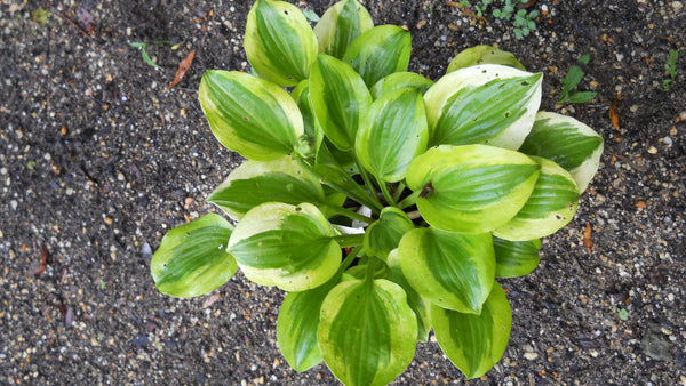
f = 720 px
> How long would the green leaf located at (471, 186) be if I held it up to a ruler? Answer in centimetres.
approx. 6.5 centimeters
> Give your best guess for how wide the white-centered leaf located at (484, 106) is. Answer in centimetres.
approx. 4.4 centimeters
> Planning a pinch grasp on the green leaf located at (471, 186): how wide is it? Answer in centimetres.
approx. 4.5 centimeters
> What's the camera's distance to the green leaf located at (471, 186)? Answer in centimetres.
approx. 37.8 centimeters
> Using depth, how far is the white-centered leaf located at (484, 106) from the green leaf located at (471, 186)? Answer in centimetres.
approx. 5.2 centimeters
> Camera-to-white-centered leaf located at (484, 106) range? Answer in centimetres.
approx. 40.3 centimeters
